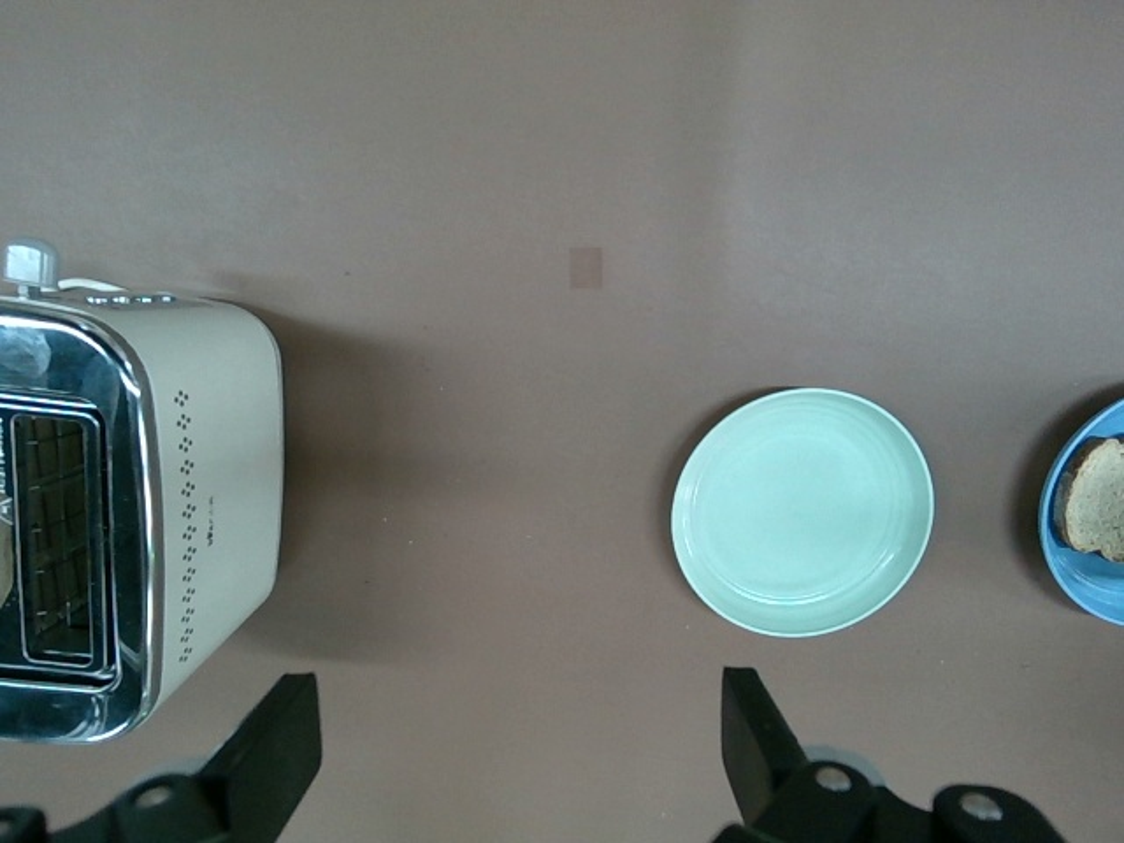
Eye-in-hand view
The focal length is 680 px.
Tell me if the pale mint-green plate would slide into a 11 cm opening without touching the sides. Write 1 for yes and 0 for no.
0
So how far away from us is the pale mint-green plate in this picture?
53.1 cm
